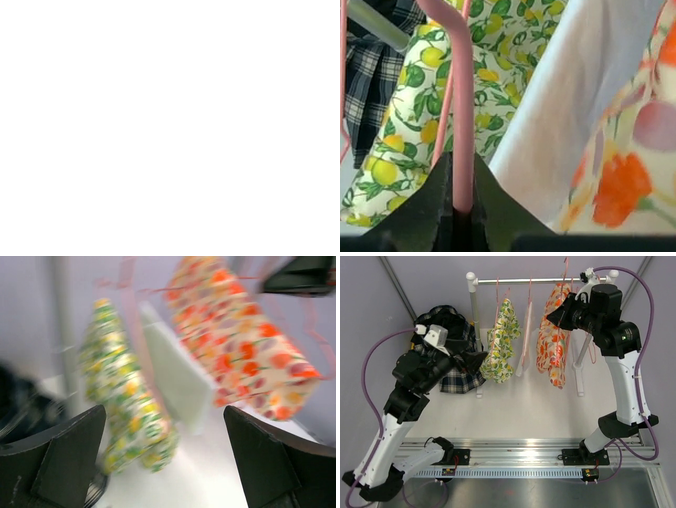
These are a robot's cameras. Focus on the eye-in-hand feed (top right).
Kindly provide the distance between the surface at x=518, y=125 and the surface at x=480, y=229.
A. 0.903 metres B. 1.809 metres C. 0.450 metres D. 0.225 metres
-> D
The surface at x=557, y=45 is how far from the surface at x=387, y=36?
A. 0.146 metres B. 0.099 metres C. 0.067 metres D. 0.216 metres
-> D
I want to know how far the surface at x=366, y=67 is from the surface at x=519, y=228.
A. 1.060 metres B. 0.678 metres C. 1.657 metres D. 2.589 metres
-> B
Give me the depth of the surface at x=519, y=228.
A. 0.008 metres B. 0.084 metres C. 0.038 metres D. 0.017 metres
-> B
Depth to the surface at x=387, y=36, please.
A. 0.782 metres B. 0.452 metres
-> B
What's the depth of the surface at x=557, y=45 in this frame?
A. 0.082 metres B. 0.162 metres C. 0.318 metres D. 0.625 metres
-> C
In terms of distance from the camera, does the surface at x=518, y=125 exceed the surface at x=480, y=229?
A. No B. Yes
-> B
